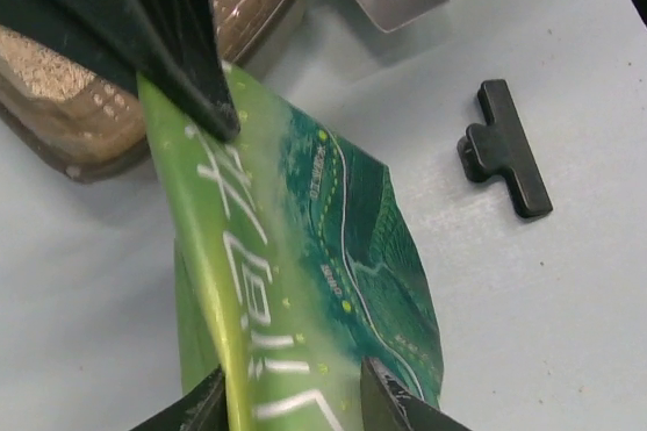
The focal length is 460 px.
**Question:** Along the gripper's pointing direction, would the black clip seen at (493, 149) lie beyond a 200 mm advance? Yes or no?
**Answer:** No

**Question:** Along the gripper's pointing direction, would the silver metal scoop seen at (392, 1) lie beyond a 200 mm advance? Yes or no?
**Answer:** Yes

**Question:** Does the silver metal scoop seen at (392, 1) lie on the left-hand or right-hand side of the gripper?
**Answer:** Right, no doubt.

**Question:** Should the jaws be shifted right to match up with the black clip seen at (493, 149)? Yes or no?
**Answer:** Yes

